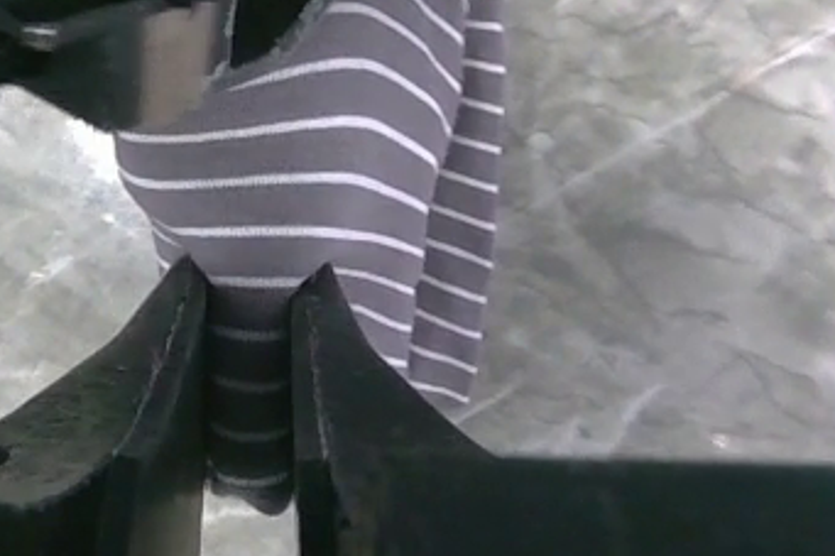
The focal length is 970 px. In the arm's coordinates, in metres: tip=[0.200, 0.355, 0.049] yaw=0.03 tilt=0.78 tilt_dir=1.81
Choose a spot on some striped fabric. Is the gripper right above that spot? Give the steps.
Striped fabric: at (348, 150)
Where the gripper would land: (254, 283)
Error right in the picture ≈ 0.016 m
Error up in the picture ≈ 0.022 m
Picture right, in the arm's axes = (cos(yaw), sin(yaw)) = (cos(0.03), sin(0.03)) = (1.000, 0.030)
Picture up, in the arm's axes = (-sin(yaw), cos(yaw)) = (-0.030, 1.000)
Move = error right · picture right + error up · picture up = 0.016 · (1.000, 0.030) + 0.022 · (-0.030, 1.000) = (0.015, 0.022) m
New position = tip + move = (0.200, 0.355) + (0.015, 0.022) = (0.215, 0.377) m
Distance to move = √(0.015² + 0.022²) = 0.027 m
Lined up (within 0.02 m)? 0.027 ≥ 0.02, so no
